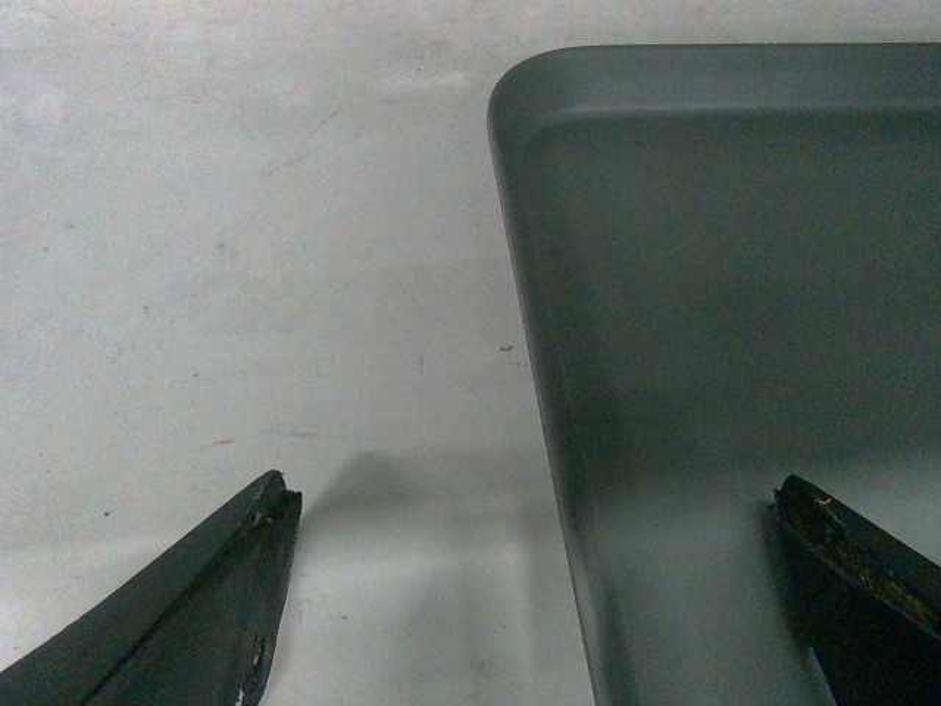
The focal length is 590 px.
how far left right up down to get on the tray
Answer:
Right: 5.4 cm, up: 2.7 cm.
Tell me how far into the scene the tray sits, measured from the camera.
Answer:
15.2 cm.
